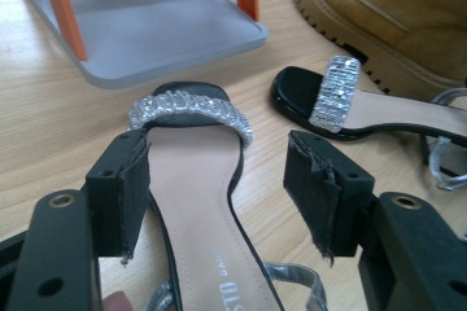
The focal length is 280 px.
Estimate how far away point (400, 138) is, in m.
0.322
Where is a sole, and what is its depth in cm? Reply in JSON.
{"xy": [402, 79], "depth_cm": 34.6}
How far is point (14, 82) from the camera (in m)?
0.228
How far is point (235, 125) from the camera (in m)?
0.213
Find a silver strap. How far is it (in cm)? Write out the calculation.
Pixel: (330, 110)
Opposite edges: (321, 87), (352, 98)
Size in the image = √((352 - 321)² + (98 - 87)²) = 33 px
True size ≈ 2.9 cm
Distance from the camera = focal length × true size / size in the image = 280 × 2.9 / 33 = 24.6 cm
